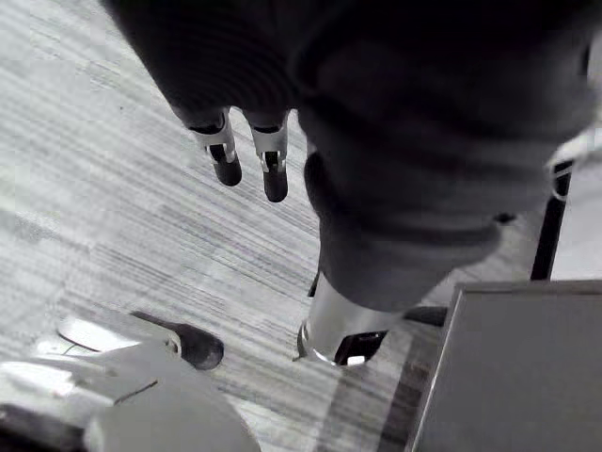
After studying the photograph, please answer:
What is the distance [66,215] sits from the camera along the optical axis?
50.4 centimetres

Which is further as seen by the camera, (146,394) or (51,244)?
(51,244)

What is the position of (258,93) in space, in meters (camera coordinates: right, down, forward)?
(-0.014, -0.040, 0.079)

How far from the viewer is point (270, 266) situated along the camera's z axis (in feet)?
1.945

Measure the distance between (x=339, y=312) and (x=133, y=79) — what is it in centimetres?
67.6

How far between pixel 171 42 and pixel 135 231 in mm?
548

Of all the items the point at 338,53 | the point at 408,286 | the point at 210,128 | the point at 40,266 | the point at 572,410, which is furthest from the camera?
the point at 40,266

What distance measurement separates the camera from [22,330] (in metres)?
0.467

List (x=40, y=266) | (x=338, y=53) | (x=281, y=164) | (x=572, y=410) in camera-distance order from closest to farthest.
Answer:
(x=338, y=53) → (x=281, y=164) → (x=572, y=410) → (x=40, y=266)

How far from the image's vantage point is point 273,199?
217 mm

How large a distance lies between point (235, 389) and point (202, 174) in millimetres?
427

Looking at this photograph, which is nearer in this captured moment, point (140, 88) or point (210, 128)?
point (210, 128)

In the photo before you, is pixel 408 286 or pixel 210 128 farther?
pixel 210 128

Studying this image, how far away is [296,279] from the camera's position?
1.985 feet

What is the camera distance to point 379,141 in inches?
2.19

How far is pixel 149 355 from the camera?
10.07 inches

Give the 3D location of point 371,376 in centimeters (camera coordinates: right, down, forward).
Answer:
(13.7, 30.6, 62.8)

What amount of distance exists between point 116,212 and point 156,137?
0.535ft

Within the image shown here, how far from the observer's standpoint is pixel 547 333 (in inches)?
12.44

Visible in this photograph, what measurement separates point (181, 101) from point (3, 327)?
621mm

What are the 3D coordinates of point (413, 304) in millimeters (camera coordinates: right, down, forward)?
(33, 21, 89)

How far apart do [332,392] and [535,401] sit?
1.277 ft

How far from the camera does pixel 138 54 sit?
0.252 ft
